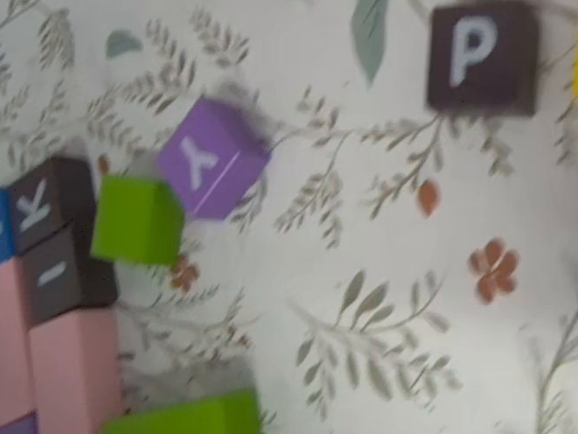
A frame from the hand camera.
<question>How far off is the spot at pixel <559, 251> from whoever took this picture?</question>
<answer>about 15.6 cm</answer>
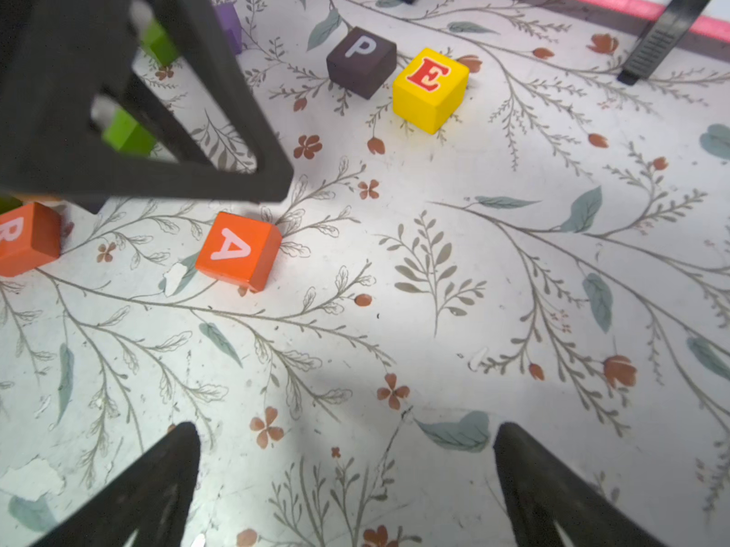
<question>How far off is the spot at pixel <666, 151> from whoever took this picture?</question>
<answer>about 15.6 cm</answer>
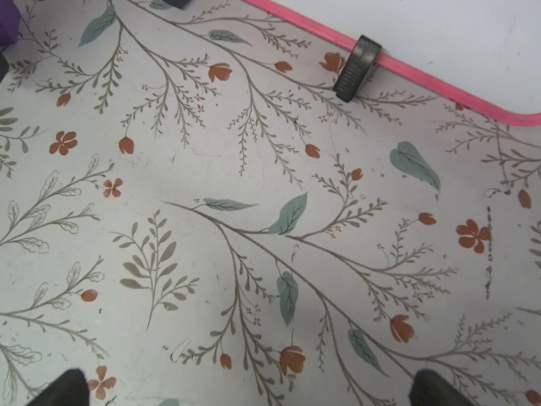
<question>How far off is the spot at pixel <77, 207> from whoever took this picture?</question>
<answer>about 18.2 cm</answer>
